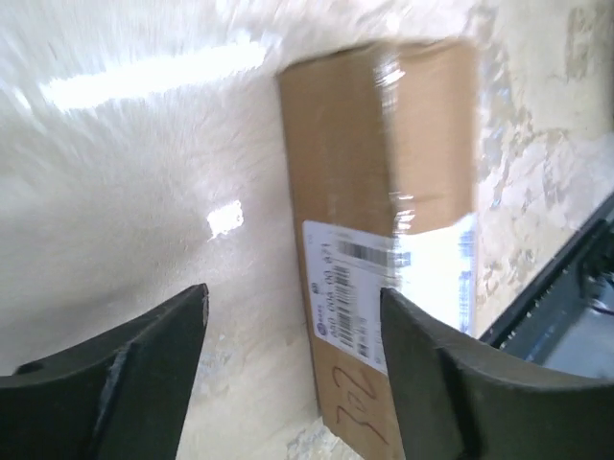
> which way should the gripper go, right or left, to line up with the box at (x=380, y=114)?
Right
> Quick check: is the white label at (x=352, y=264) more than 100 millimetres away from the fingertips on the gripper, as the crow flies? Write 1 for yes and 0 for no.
0
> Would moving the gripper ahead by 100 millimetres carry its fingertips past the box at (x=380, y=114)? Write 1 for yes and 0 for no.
1
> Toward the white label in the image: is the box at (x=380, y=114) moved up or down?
Down
